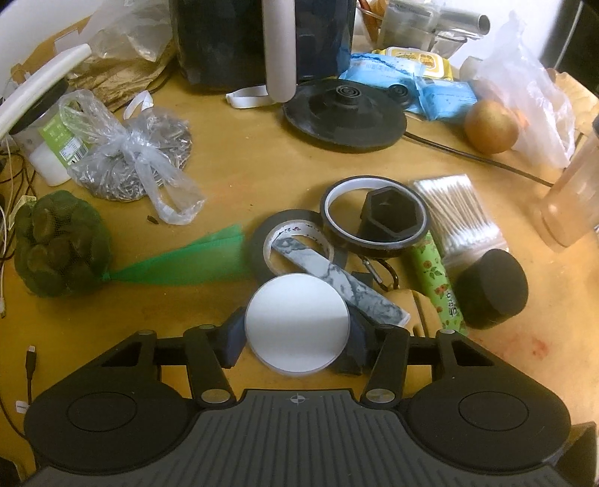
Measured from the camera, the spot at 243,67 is 0.260 meters away.
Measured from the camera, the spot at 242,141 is 0.262 meters away.
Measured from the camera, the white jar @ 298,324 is 0.121 meters away.
